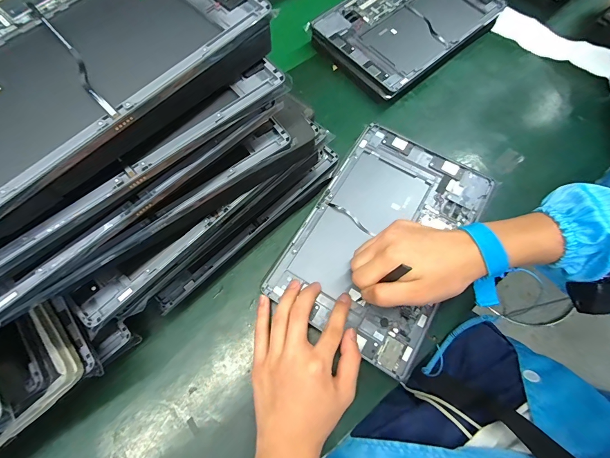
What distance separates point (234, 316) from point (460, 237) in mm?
238

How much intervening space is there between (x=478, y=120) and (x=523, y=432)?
393 millimetres

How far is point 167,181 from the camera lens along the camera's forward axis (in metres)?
0.223

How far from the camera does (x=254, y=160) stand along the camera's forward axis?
26.2 centimetres

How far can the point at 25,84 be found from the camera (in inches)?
7.66

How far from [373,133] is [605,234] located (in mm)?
249

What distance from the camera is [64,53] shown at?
0.656 feet

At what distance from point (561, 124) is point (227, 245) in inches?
18.40

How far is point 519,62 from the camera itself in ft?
1.546

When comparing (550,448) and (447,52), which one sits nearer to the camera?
(550,448)

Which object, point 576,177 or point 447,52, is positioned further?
point 447,52

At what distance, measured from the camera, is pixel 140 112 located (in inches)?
7.65

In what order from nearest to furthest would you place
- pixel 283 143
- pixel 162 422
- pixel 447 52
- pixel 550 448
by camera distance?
pixel 283 143 < pixel 162 422 < pixel 550 448 < pixel 447 52

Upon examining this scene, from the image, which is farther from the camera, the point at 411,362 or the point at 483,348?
the point at 483,348

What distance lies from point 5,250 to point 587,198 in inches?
16.89

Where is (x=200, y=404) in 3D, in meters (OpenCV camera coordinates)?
(-0.103, 0.174, 0.312)

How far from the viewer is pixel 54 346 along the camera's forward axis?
264 millimetres

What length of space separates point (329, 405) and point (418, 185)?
258mm

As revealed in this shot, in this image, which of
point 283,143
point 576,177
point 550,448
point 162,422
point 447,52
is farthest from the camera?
point 447,52

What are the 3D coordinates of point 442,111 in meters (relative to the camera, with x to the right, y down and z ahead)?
(0.191, -0.162, 0.436)

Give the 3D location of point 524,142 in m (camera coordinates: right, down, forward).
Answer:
(0.291, -0.115, 0.418)

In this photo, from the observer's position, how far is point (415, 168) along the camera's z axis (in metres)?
0.386

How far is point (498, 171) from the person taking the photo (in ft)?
1.320
